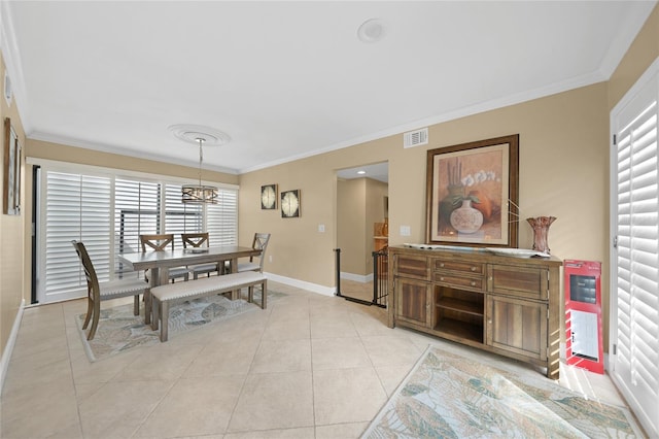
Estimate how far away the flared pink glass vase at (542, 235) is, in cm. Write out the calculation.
Endpoints: (541, 216), (541, 252)
Physical span: about 32.3 cm
Span in pixels = 252 - 216 = 36 px
Focal length: about 250 px
Depth = focal length * physical span / span in pixels = 250 * 32.3 / 36 = 224.3 cm
